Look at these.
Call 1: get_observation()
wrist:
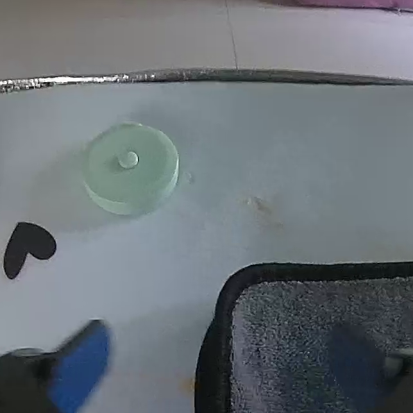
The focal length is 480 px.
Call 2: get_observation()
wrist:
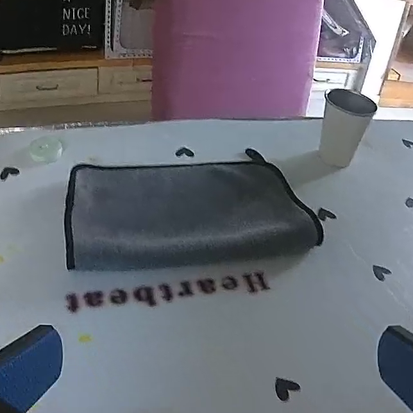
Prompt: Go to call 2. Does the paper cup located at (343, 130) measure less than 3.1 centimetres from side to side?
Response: no

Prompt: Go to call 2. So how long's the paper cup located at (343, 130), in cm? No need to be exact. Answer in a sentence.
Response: End to end, the paper cup located at (343, 130) spans about 12 centimetres.

